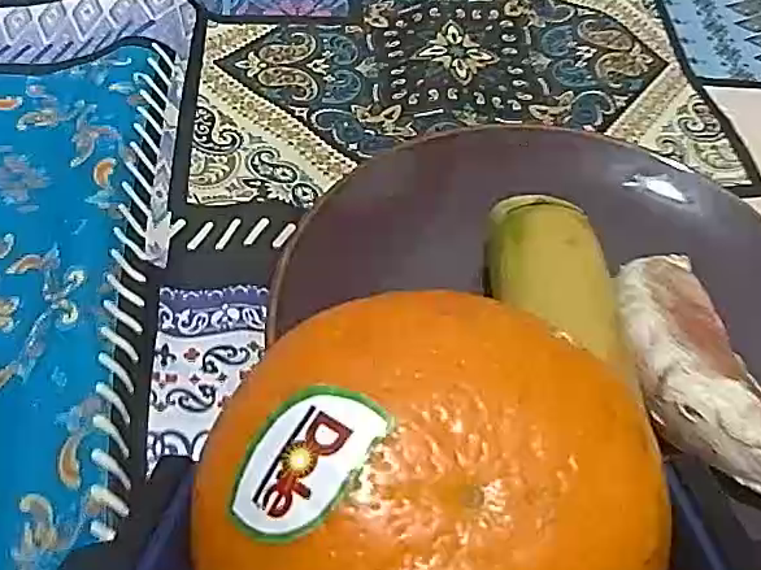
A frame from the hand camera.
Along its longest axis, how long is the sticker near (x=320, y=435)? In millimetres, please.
20mm

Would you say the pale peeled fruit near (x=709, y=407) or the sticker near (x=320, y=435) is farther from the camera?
The pale peeled fruit

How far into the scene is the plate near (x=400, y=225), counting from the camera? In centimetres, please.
26.8cm

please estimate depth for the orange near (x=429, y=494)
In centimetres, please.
8.7cm

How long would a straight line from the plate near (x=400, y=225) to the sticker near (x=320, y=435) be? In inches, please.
7.1in

